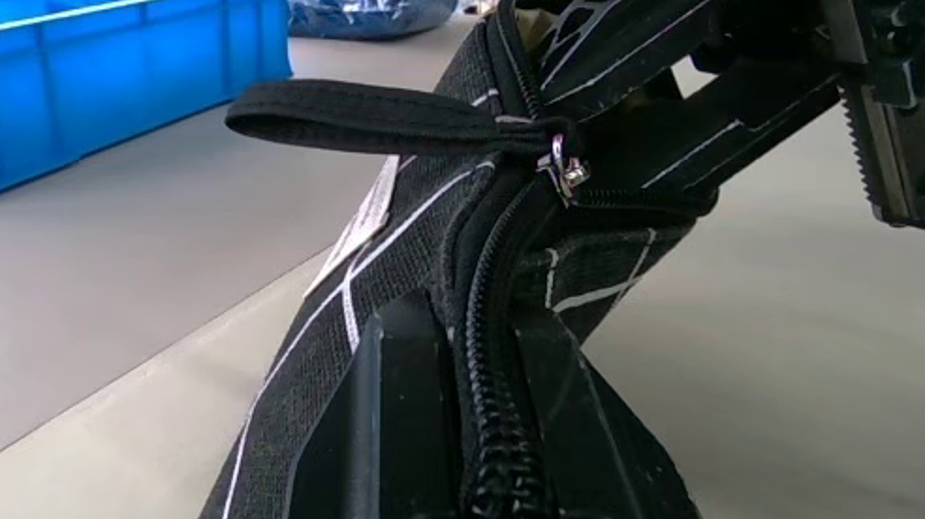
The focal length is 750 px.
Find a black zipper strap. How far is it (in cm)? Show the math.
Location: (296, 111)
Endpoints: (235, 103), (549, 142)
Size in the image = sqrt((549 - 235)^2 + (142 - 103)^2) = 316 px
Real size: about 4.7 cm
Distance from the camera = focal length * real size / size in the image = 750 * 4.7 / 316 = 11.2 cm
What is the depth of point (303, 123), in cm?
10.9
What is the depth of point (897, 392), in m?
0.223
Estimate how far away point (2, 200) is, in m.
0.387
